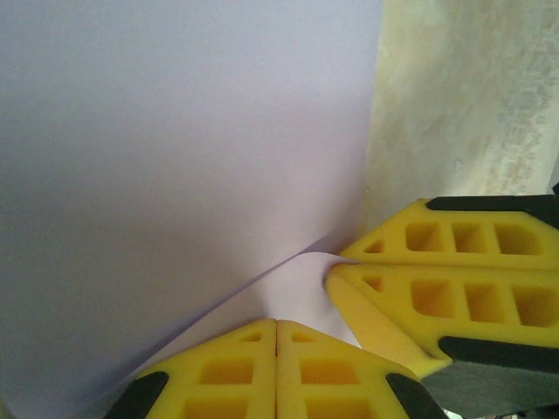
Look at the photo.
The lateral shift required before the jaws line up with the paper at (185, 137) is 1.7 cm to the left.
For the arm to point straight at the paper at (185, 137), its up/down shift in the gripper's own frame is 5.6 cm up.
